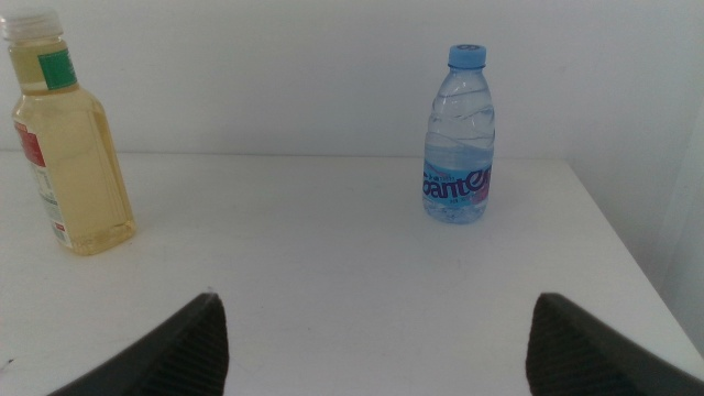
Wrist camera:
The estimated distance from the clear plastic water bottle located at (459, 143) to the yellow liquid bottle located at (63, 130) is 32.8 cm.
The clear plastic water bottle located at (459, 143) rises 16.3 cm from the table.
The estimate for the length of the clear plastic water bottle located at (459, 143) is 16.4 cm.
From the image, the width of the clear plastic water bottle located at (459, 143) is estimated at 5.9 cm.
